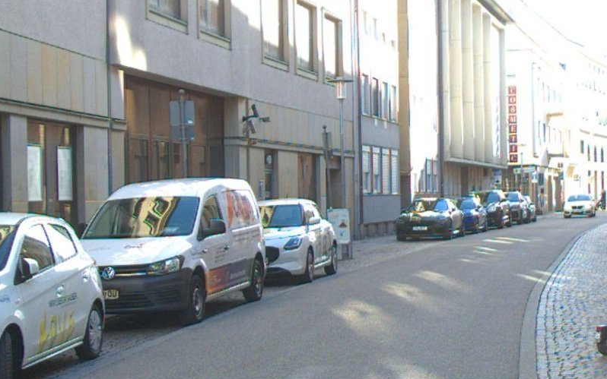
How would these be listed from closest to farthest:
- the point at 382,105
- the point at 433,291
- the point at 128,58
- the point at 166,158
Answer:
the point at 433,291, the point at 128,58, the point at 166,158, the point at 382,105

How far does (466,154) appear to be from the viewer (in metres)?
65.5

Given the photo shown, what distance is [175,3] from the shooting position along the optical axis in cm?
2691

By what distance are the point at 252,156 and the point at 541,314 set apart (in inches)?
666

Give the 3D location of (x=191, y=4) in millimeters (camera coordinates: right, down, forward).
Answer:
(-2424, -3848, 27060)

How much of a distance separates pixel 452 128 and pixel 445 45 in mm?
5102

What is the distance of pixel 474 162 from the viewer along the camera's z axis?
65.2 meters

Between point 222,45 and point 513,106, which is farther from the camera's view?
point 513,106

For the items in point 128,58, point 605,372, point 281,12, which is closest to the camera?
point 605,372

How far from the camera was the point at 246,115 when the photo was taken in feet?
103

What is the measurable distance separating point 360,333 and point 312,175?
80.2 ft

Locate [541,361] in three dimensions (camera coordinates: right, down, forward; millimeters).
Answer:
(2213, 1537, 11311)

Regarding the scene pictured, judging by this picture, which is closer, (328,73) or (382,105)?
(328,73)

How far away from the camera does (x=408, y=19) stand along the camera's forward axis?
169ft

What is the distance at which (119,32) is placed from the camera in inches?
918

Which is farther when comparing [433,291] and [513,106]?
[513,106]

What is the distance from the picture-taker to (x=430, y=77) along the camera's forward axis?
56185 millimetres

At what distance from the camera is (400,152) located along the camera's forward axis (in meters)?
51.6

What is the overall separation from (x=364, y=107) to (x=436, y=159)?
14110 millimetres

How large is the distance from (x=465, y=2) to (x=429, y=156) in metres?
13.3

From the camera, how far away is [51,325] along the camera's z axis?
11.3 m

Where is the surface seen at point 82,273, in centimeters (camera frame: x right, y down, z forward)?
(-217, 79, 1239)

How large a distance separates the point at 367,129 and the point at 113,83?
21.3 meters
